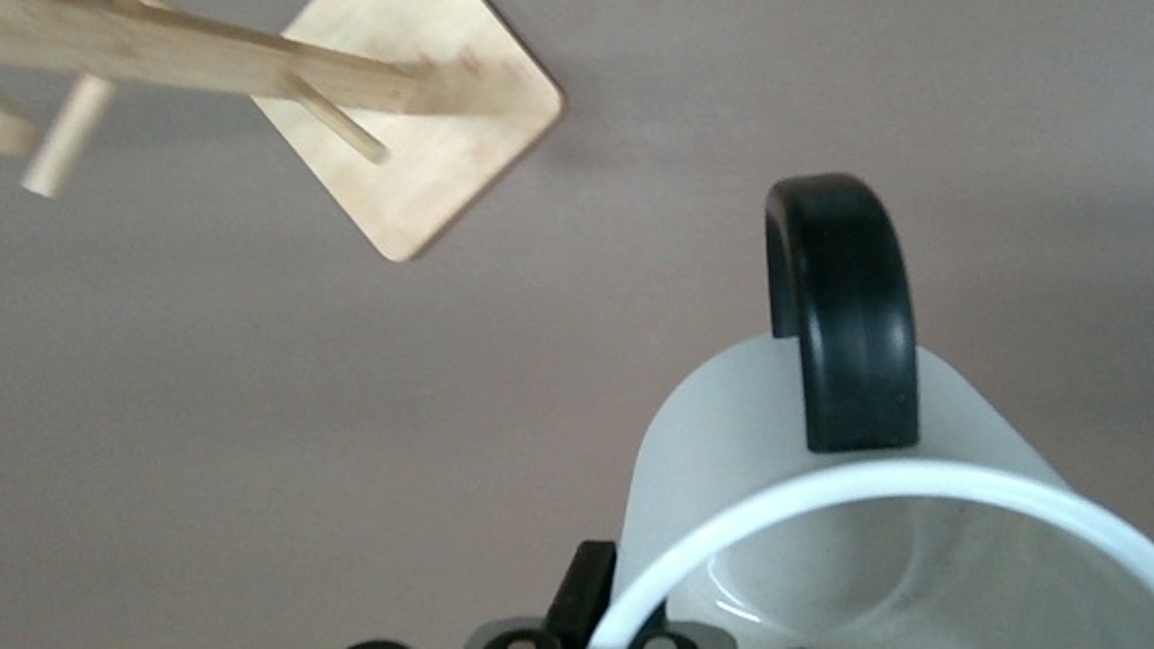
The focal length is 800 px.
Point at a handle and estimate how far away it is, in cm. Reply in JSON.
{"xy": [839, 295], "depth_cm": 11.3}
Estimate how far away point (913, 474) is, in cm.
10.7
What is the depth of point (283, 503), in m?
0.586
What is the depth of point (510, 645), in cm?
11.9
